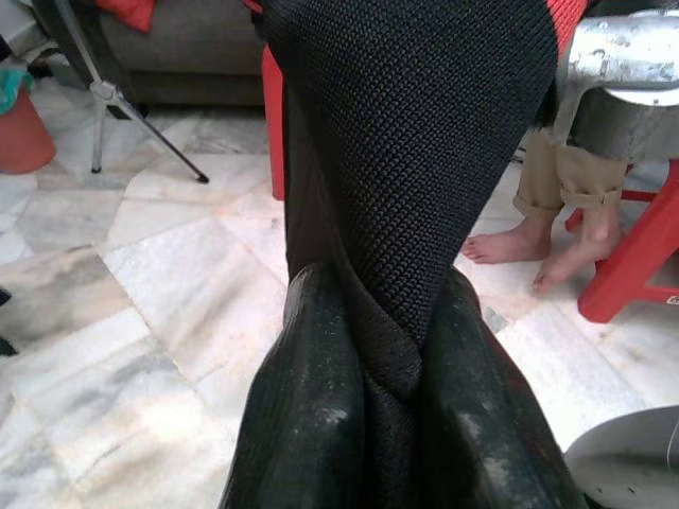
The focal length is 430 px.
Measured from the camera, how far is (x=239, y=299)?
105.0 cm

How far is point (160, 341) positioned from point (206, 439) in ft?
0.86

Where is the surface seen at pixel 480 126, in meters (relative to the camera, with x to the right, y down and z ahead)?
(0.020, -0.019, 0.063)

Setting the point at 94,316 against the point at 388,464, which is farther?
the point at 94,316

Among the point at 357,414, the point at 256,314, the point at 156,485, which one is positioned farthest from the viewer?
the point at 256,314

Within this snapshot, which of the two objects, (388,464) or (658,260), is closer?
(388,464)

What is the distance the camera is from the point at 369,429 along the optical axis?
0.06m

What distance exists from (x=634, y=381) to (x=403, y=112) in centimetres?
109.7

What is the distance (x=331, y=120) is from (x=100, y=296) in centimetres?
119.3

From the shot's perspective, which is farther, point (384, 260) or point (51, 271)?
point (51, 271)

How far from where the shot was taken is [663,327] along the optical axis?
3.251ft

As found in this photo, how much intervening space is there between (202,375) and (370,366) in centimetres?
95.9

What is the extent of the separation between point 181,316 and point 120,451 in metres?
0.31

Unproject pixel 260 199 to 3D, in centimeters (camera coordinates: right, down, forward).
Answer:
(-25.0, -15.9, 126.9)

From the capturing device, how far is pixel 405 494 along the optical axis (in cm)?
6.4

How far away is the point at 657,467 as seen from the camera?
10.99 inches

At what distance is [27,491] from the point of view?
2.648 ft

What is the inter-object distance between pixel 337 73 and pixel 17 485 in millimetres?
1086

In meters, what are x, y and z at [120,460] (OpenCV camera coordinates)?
(-0.441, 0.409, 0.832)

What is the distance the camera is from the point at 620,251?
0.91m

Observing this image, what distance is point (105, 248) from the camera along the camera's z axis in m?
1.18

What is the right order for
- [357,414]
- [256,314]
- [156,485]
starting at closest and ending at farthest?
[357,414]
[156,485]
[256,314]

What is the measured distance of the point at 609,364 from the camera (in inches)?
37.10
